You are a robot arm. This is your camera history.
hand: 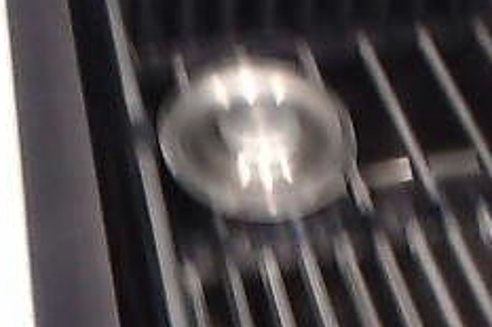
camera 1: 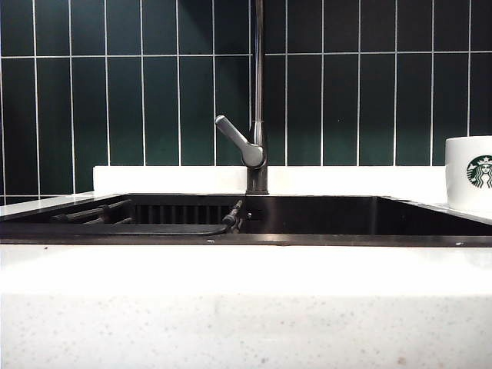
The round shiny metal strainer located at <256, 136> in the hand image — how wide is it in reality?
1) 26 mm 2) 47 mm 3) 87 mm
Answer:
3
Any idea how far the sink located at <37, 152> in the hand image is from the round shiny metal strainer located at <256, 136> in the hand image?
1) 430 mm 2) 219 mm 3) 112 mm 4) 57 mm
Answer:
3
